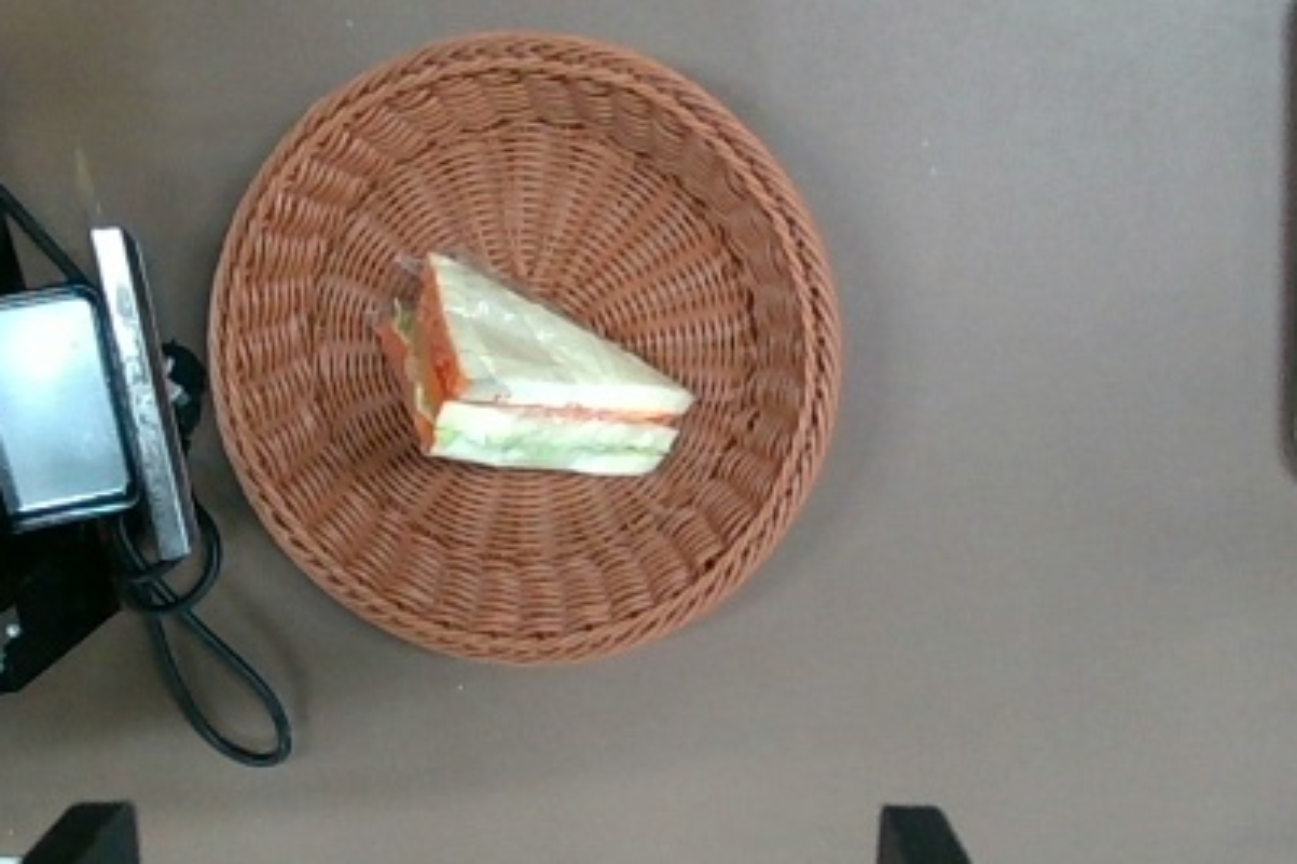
**Depth check: which is nearer the camera, the round reddish-brown wicker basket or the sandwich?**
sandwich

**Determine whether the round reddish-brown wicker basket is narrower than 20cm. (yes/no)**
No.

**Estimate the actual length of the sandwich. [cm]**
14.4

**How far is the round reddish-brown wicker basket at (557, 160) located from the sandwich at (515, 386)? [cm]**
13.9

